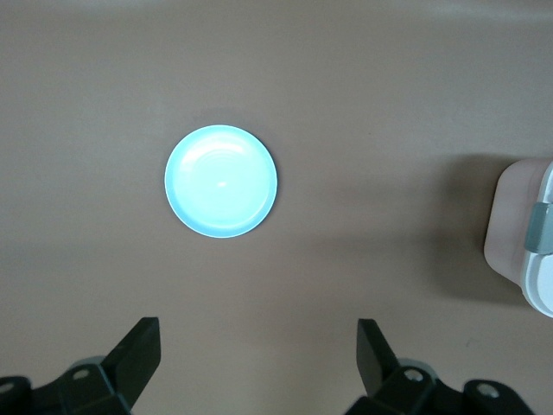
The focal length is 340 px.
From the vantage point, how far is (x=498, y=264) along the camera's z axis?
530mm

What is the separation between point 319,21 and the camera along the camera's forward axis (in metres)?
0.535

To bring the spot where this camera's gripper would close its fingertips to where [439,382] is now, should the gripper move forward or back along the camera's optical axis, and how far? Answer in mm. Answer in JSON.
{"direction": "back", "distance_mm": 59}

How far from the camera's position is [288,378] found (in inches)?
24.38

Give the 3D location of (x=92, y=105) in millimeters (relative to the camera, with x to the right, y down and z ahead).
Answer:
(-312, -178, 557)

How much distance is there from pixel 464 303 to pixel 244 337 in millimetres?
400

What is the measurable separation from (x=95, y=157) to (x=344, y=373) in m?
0.587

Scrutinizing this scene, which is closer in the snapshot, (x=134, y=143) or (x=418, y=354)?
(x=134, y=143)

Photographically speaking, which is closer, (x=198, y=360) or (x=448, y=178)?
(x=448, y=178)

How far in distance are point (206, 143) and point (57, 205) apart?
0.938 feet

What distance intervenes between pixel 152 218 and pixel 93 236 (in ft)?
0.366

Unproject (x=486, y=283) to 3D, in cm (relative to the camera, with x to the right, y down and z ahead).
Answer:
(36.9, 12.8, 58.9)

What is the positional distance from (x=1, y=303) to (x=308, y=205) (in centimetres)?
58.4

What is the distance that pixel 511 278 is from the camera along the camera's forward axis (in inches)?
19.75

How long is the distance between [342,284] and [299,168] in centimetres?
21.8

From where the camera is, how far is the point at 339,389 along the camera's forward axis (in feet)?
2.036

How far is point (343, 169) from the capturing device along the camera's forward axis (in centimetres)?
56.6

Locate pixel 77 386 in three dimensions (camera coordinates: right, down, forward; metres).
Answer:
(-0.061, 0.052, 0.099)

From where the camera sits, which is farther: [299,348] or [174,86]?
[299,348]

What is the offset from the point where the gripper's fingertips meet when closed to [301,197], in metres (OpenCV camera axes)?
(0.049, -0.086, 0.409)

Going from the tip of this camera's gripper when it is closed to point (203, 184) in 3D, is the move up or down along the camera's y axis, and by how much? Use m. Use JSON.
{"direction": "up", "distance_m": 0.107}

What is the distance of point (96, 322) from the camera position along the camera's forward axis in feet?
1.999

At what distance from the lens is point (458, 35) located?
535 mm

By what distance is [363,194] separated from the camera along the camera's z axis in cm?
57.2

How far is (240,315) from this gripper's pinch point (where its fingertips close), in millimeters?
461
